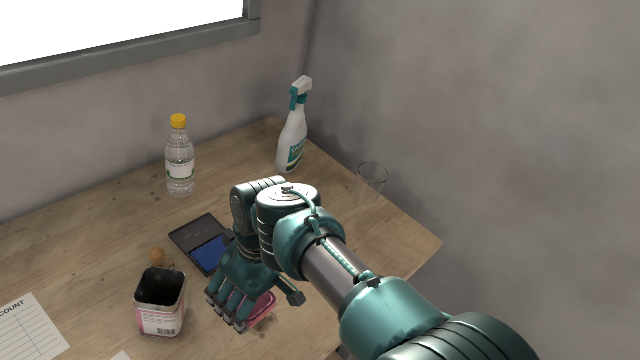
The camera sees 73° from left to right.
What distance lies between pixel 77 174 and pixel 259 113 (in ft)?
1.771

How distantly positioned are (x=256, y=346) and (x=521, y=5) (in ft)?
2.764

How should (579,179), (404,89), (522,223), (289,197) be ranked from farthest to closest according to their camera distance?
(404,89), (522,223), (579,179), (289,197)

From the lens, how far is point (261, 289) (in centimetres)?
67.4

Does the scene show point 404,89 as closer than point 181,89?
No

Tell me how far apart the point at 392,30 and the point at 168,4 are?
53.0cm

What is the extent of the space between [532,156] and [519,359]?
0.758 m

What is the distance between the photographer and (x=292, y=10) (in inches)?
46.35

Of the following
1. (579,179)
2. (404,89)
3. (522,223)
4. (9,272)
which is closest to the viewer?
(9,272)

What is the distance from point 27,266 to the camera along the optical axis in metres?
0.852

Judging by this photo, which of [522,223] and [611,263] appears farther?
[522,223]

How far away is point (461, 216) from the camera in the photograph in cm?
117.0

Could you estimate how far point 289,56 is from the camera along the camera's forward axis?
50.40 inches

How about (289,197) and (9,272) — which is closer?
(289,197)

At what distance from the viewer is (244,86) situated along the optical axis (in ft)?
3.982

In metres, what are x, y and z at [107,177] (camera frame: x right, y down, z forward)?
(-0.511, -0.006, 1.048)

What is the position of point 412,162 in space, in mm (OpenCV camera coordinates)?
(258, -49, 1212)

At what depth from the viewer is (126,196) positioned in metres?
1.027

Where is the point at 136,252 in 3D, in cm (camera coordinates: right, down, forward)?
(-38.8, 15.3, 92.1)

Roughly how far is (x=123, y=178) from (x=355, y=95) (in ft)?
2.165

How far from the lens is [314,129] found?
1439 millimetres

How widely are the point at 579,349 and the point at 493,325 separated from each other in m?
0.956

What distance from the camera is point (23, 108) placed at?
2.654 feet
